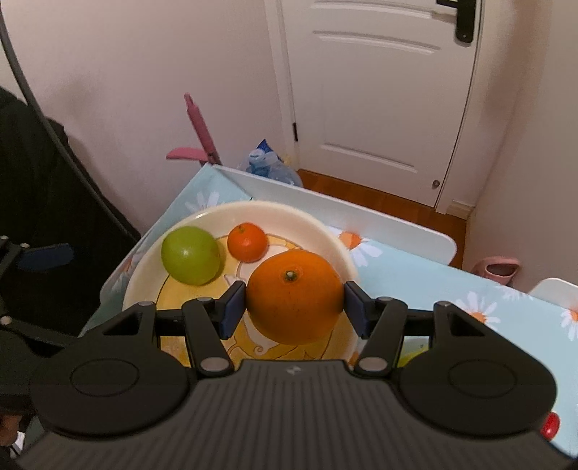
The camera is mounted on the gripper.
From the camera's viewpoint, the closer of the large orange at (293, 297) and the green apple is the large orange.
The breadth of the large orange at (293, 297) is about five centimetres.
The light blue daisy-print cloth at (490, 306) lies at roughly nineteen centimetres from the camera.
